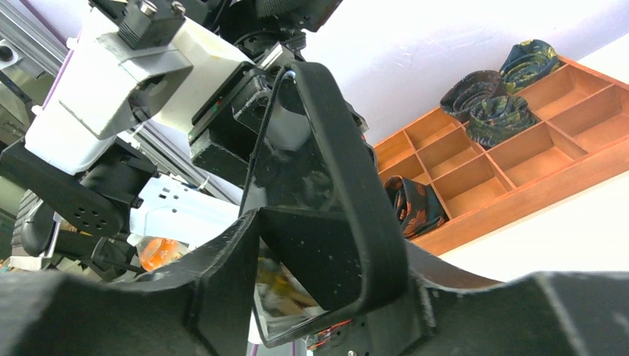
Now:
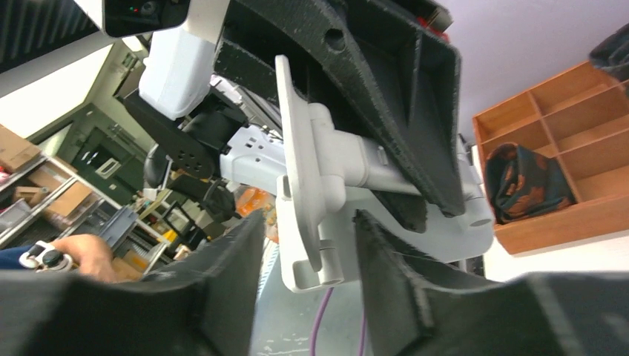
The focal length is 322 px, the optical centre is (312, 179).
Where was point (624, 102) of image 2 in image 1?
[467, 138]
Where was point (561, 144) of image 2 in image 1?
[432, 173]
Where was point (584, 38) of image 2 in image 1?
[435, 89]
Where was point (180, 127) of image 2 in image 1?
[80, 183]
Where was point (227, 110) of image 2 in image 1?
[133, 160]
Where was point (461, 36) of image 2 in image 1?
[347, 86]
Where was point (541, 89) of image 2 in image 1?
[412, 128]
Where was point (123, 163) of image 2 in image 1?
out of view
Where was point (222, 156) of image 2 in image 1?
[133, 211]
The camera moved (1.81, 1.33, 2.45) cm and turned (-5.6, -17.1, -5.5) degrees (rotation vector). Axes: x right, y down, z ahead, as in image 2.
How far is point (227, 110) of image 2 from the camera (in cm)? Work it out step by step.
In image 1: (133, 160)
Lens distortion: small
Corrected for the turn = (133, 160) rotated by (5.6, 17.1, 5.5) degrees = (246, 121)
Shift in x = 246 - 227 = 19 px
Pixels from centre = 246 - 312 = -66 px
Depth = (focal length * move right - pixels from centre * move ahead) / shift = (322 * 1.81 - (-66) * 2.45) / 19 = (582.82 - (-161.7)) / 19 = 744.52 / 19 = 39.2 cm
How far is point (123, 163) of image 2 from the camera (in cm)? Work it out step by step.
In image 1: out of view, so can't triangulate
Depth by eye ~ 512.0 cm
